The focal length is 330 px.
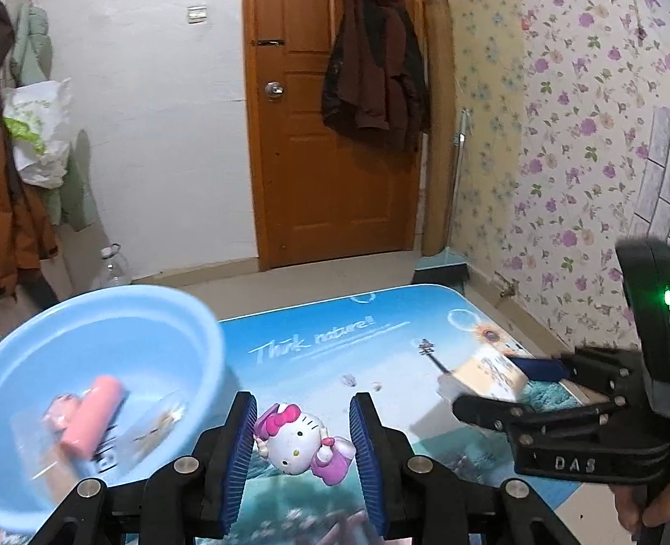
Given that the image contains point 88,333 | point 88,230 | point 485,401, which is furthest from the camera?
point 88,230

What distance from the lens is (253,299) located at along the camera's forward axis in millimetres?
1455

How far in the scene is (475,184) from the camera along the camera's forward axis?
4.855 ft

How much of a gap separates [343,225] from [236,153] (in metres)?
0.654

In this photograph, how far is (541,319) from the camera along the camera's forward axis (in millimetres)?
1200

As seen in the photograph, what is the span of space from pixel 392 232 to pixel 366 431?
1.820m

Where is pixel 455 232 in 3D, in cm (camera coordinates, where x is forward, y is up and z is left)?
(167.6, 22.4, -63.9)

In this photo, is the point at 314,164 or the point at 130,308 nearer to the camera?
the point at 130,308

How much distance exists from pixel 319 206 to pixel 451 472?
161.1 cm

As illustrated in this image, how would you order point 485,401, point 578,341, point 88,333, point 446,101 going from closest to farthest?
point 485,401 < point 88,333 < point 578,341 < point 446,101

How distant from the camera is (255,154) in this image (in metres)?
1.407

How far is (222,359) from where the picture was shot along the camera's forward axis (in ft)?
0.645

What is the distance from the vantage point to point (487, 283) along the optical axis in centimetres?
147.8

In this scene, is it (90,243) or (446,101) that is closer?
(90,243)

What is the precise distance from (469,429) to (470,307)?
8.64 inches

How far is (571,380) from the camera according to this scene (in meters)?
0.181

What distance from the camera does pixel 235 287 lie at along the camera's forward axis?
154.0 centimetres

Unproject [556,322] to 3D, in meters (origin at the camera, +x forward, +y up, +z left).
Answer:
(1.122, -0.167, -0.907)

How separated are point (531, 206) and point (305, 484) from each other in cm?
135.9

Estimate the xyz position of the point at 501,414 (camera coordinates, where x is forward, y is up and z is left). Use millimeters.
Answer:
(152, -73, -92)

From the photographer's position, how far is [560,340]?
1.100m

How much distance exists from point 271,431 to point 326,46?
1.612 m
